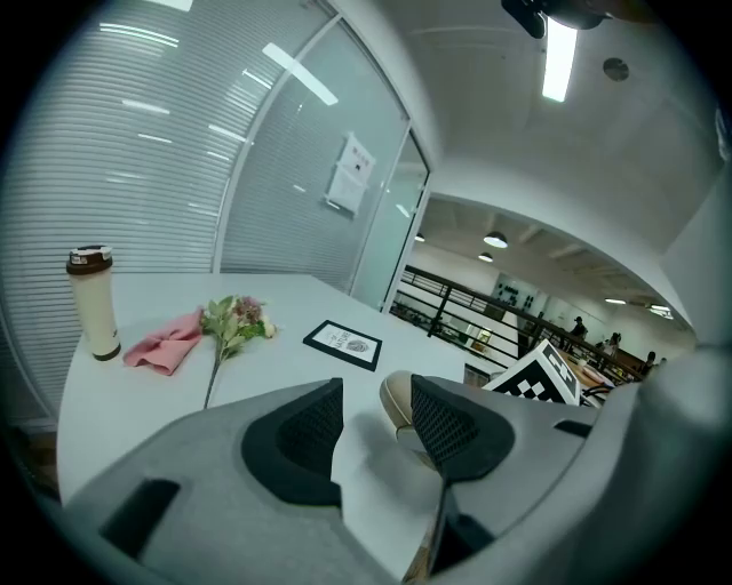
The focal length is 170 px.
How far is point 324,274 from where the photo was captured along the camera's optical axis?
4.039ft

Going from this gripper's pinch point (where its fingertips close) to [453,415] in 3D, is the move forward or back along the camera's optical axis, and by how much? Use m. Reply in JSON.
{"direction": "back", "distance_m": 0.054}

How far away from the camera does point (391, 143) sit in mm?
1176

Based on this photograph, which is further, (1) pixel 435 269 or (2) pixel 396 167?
(1) pixel 435 269

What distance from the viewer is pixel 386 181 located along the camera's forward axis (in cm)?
133.4

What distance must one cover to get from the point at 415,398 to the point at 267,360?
13.67 inches

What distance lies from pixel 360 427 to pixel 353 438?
24 mm

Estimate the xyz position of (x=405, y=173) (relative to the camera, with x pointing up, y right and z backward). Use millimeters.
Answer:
(1278, 372, -1601)

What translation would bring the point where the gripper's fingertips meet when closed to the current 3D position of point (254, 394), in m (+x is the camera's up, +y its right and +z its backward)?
(-0.119, -0.204, -0.126)

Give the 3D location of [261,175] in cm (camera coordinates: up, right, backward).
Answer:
(53.6, -49.4, -61.8)

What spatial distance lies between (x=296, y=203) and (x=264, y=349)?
792 mm

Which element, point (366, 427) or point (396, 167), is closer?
point (366, 427)

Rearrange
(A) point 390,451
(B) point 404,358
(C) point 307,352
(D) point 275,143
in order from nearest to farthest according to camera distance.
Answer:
(A) point 390,451 → (C) point 307,352 → (B) point 404,358 → (D) point 275,143

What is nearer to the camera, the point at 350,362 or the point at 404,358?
the point at 350,362

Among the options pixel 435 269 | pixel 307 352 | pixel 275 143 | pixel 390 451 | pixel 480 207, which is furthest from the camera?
pixel 435 269

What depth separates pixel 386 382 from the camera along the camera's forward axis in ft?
0.771

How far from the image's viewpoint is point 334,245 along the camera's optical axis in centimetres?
119.6

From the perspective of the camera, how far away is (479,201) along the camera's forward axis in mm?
1852

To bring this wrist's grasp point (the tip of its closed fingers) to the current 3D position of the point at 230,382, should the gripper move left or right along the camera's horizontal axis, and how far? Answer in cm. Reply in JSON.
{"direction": "left", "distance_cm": 25.3}

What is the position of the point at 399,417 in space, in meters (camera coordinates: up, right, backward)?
(-0.161, 0.038, -0.193)

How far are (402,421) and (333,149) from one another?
1.228 metres

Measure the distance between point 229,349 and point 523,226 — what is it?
641.8cm

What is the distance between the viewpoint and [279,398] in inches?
2.70

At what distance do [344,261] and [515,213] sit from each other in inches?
84.29

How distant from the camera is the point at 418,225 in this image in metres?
2.205

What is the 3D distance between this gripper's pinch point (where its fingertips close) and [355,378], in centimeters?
29.2

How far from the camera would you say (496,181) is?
1.716 meters
